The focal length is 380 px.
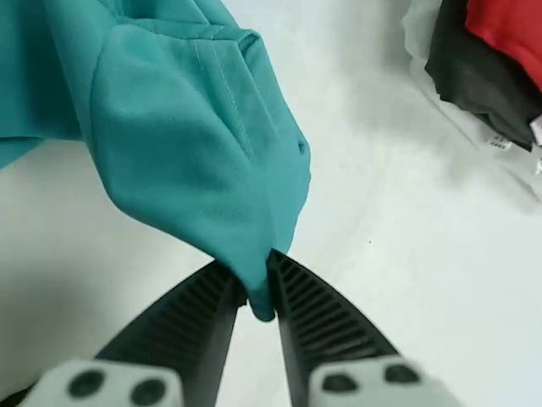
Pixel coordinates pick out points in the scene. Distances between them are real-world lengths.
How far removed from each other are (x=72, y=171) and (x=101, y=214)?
0.079ft

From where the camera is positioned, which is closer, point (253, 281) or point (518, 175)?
point (253, 281)

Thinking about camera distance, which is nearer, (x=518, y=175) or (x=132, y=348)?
(x=132, y=348)

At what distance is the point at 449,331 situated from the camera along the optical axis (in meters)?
0.232

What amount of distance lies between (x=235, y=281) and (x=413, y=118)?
14.7 cm

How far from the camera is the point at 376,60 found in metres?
0.206

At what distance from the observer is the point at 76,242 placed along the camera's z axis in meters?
0.187

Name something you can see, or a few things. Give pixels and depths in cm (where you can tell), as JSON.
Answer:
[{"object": "teal shirt", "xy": [195, 144]}, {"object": "black shirt", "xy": [478, 64], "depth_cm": 16.7}]

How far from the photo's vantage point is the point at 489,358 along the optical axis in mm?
240

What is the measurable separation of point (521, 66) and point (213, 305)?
0.168 metres

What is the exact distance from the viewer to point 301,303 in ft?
0.341

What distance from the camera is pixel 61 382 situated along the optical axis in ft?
0.230

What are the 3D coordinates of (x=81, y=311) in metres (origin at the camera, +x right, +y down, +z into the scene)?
(-0.098, 0.053, 0.190)

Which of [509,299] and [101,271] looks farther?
[509,299]

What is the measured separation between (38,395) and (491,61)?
0.635 feet

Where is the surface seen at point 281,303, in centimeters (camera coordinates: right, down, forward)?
(0.1, 2.8, 10.8)

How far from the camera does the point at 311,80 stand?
0.201m

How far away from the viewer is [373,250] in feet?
0.712
